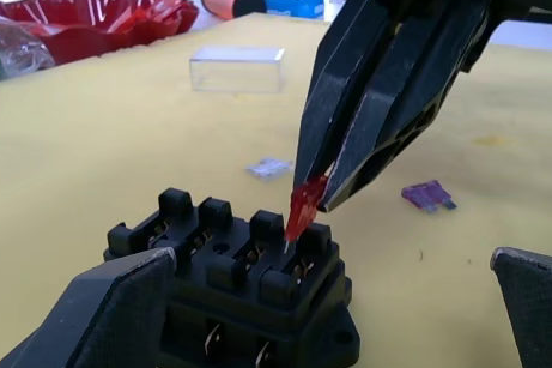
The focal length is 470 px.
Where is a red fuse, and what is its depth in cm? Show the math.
Location: (305, 206)
Edges: (290, 243), (313, 178)
Size in pixels = sqrt((313 - 290)^2 + (243 - 178)^2) = 69 px
Actual size ≈ 1.9 cm
Depth = focal length * actual size / size in pixels = 470 * 1.9 / 69 = 12.9 cm
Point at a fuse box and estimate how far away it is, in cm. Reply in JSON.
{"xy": [234, 288], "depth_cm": 12.7}
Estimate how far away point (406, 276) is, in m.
0.17
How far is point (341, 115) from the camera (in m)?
0.12
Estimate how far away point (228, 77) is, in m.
0.36
